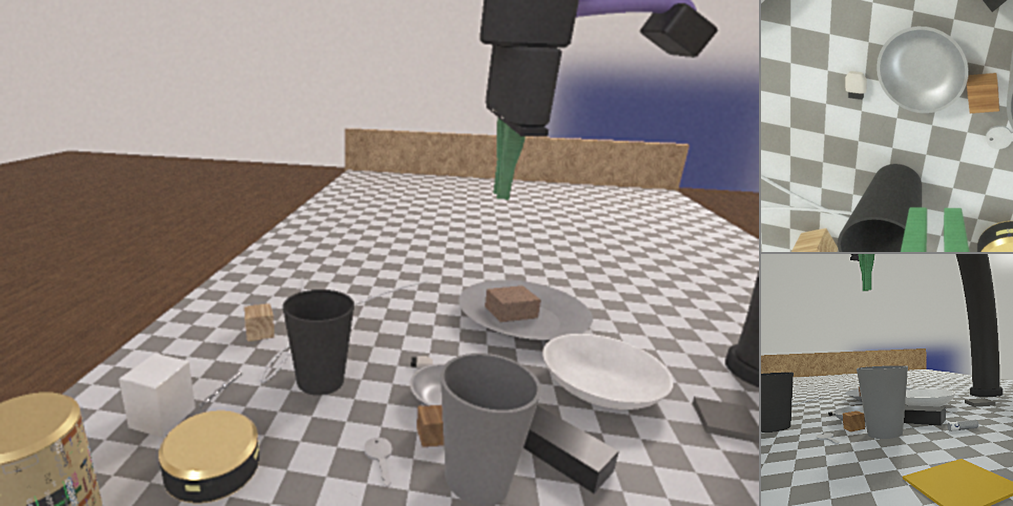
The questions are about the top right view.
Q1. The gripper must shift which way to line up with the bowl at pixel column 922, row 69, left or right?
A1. Left

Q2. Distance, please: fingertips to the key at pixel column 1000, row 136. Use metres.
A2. 0.269 m

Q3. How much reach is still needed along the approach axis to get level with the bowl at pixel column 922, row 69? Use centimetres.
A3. 24.6 cm

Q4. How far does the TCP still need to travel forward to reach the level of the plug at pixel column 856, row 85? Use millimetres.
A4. 246 mm

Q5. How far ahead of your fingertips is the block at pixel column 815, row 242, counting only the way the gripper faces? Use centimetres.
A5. 23.7 cm

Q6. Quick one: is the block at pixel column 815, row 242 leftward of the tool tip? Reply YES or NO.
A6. YES

